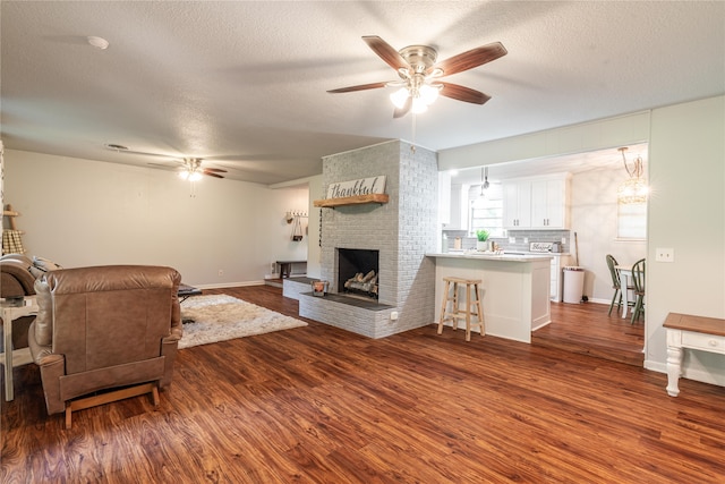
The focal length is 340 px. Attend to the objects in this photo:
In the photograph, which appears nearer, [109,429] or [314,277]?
[109,429]

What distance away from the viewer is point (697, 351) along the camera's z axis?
3080 mm

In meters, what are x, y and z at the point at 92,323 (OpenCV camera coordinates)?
(-1.77, 0.53, 2.21)

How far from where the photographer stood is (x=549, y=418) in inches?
93.5

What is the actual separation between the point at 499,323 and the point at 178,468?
12.5ft

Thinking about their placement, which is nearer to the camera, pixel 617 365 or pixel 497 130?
pixel 617 365

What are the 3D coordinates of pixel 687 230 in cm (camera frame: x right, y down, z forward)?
(304, -11, 318)

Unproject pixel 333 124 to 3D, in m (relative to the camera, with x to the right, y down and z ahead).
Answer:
(-0.34, -1.38, 3.96)

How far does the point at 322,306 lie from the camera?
4980mm

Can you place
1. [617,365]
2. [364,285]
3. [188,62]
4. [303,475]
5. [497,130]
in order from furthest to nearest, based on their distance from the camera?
[364,285] > [497,130] > [617,365] > [188,62] > [303,475]

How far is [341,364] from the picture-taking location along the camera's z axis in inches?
133

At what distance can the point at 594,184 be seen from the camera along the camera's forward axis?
652 cm

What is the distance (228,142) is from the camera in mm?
4859

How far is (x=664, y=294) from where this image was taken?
3.29 meters

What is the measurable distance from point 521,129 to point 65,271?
4.49 metres

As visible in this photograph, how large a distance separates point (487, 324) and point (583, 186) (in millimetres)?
4039

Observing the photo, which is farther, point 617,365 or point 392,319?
point 392,319

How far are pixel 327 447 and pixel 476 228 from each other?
7018mm

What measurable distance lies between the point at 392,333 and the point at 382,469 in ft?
8.59

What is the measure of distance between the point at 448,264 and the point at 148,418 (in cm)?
387

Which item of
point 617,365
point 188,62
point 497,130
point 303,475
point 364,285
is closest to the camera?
point 303,475

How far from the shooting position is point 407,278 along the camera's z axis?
15.3ft

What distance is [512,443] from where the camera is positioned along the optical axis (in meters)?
2.09
